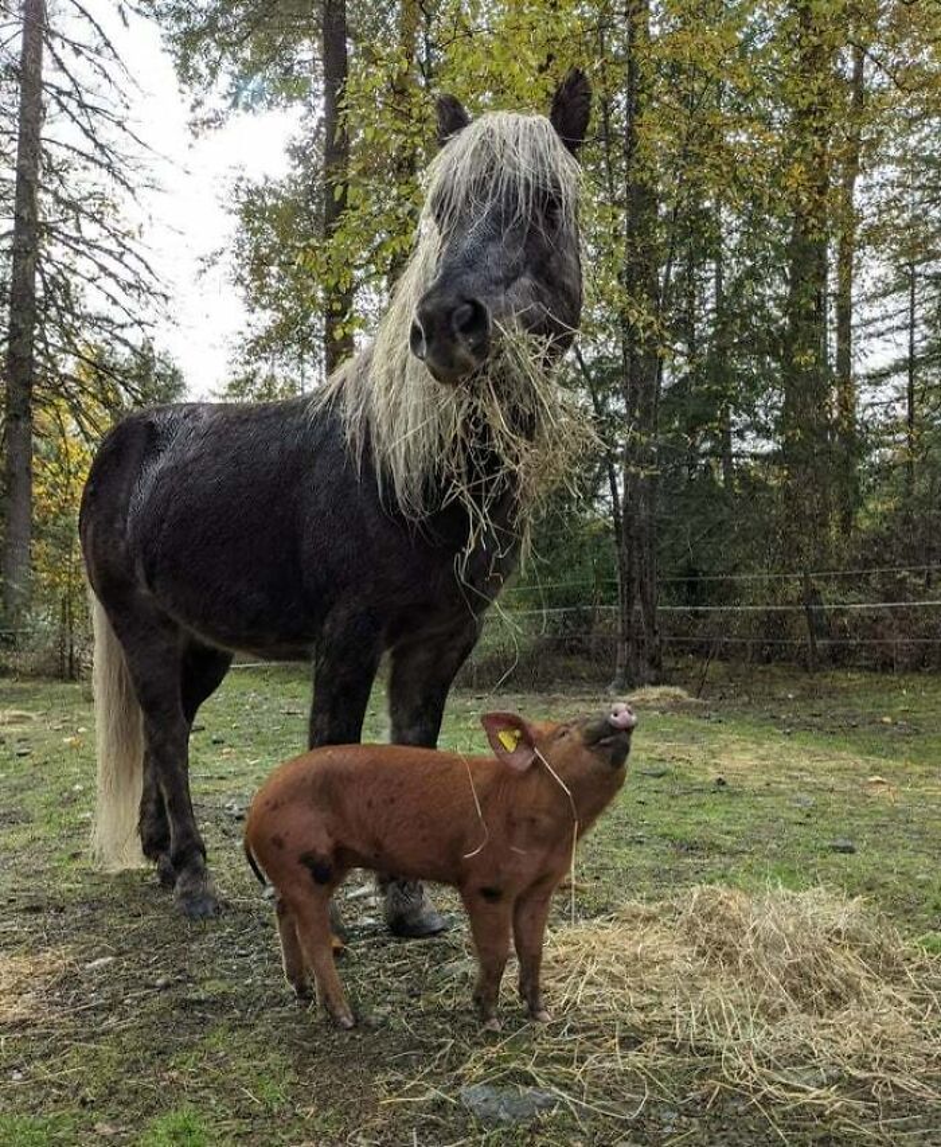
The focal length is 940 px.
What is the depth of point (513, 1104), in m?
2.068
